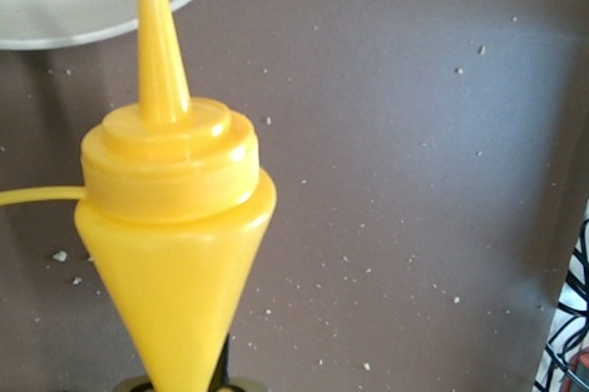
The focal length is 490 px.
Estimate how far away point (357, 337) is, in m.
0.322
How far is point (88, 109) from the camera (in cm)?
18.7
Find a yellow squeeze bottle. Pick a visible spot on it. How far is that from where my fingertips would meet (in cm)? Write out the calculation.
Where the fingertips would meet: pixel (203, 360), depth ≈ 16.4 cm
Yellow squeeze bottle: pixel (174, 212), depth ≈ 10.0 cm
Forward = object depth − fingertip depth = 10.0 − 16.4 = -6.4 cm
Right of the fingertips ≈ -0.2 cm
Down from the fingertips ≈ -5.4 cm
Distance = √(forward² + right² + down²) = √((-6.4)² + (-0.2)² + (-5.4)²) = 8.4 cm
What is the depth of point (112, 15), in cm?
15.7
